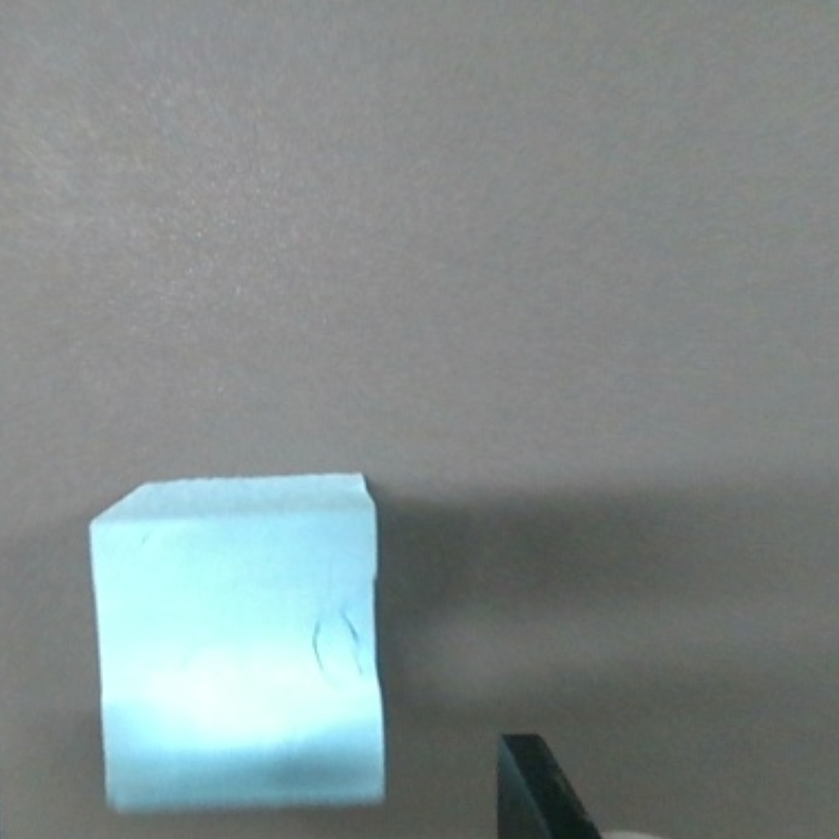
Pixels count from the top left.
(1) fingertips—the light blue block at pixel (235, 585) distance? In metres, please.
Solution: 0.040 metres
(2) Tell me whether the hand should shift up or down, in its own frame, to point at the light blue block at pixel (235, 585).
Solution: up
